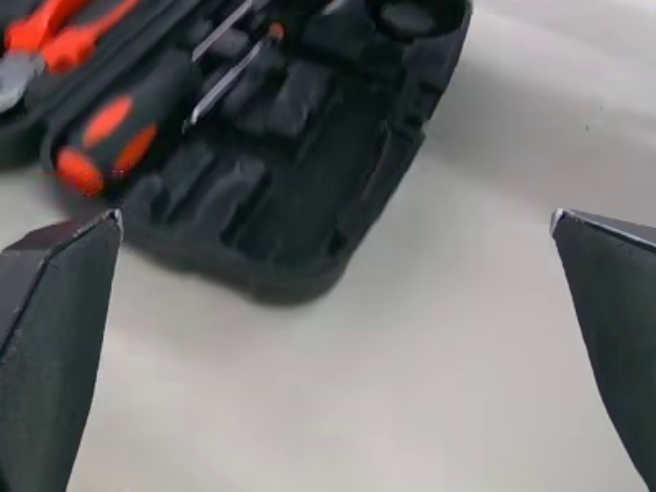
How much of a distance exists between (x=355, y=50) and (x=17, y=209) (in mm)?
187

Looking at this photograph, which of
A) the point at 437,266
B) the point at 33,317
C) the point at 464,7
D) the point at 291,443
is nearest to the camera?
the point at 33,317

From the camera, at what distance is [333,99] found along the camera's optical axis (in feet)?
1.060

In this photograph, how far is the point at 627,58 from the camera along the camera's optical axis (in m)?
0.405

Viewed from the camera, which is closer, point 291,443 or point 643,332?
point 643,332

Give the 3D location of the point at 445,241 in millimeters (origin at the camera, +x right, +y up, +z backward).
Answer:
(52, 2, -293)

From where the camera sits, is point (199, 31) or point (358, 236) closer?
point (358, 236)

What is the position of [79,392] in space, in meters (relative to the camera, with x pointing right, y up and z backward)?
(-0.033, -0.019, -0.084)

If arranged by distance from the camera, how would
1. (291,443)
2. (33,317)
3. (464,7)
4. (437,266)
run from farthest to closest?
(464,7), (437,266), (291,443), (33,317)

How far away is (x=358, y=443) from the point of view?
23.2 centimetres

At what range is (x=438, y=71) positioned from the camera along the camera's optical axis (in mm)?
325

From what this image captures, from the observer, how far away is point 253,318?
0.255m

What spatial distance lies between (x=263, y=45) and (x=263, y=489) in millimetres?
217

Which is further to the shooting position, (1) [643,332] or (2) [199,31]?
(2) [199,31]

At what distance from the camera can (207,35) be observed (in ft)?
1.064

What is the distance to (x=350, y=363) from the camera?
0.250 metres

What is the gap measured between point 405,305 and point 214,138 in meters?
0.116

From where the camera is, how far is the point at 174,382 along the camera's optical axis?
0.770 ft

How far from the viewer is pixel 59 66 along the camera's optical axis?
29.6 centimetres

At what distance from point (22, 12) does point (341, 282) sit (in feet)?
0.706

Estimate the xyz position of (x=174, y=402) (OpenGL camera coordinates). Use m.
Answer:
(-0.055, -0.056, -0.231)

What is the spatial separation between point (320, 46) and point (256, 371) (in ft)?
0.606

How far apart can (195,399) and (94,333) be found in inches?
5.85
